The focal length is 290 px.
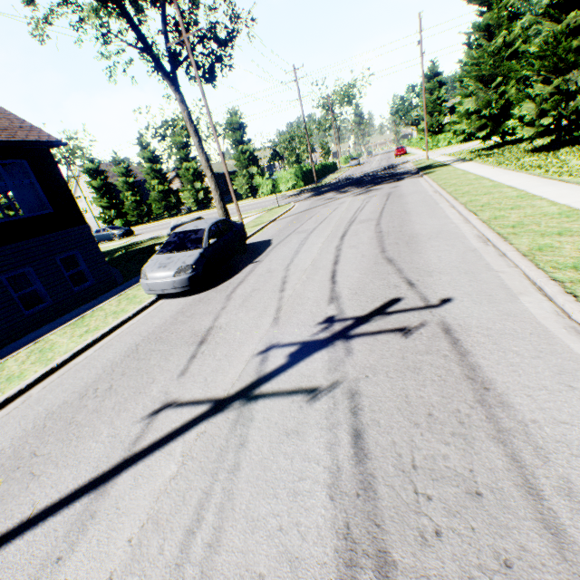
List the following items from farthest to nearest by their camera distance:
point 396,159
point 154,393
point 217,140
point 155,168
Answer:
1. point 396,159
2. point 155,168
3. point 217,140
4. point 154,393

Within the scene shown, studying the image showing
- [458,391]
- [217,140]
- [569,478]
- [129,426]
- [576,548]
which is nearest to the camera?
[576,548]

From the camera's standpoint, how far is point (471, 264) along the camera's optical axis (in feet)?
19.3

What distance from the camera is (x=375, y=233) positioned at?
9.62 metres

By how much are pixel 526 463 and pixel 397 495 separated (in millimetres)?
1067

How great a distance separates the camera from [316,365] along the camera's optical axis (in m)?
4.09

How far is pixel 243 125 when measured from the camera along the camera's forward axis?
35281mm

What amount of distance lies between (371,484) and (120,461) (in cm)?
282

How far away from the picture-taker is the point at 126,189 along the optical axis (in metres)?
43.2

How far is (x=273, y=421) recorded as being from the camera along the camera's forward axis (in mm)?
3344

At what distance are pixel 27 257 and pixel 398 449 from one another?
561 inches

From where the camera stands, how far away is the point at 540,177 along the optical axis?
10930 millimetres

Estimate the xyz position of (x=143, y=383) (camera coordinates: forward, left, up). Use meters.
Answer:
(4.74, 2.39, -1.53)

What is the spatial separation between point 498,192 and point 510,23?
2168 centimetres

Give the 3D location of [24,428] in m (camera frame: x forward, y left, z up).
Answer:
(4.42, 4.04, -2.11)

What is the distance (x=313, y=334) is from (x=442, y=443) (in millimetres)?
2518

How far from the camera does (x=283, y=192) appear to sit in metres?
35.8

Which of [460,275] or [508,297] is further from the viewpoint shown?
[460,275]

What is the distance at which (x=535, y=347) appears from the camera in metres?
3.45

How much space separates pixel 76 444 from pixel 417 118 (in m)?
85.8

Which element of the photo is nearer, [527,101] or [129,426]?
[129,426]

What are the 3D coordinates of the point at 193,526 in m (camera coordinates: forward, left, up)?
(2.50, 0.83, -2.04)

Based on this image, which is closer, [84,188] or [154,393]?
[154,393]
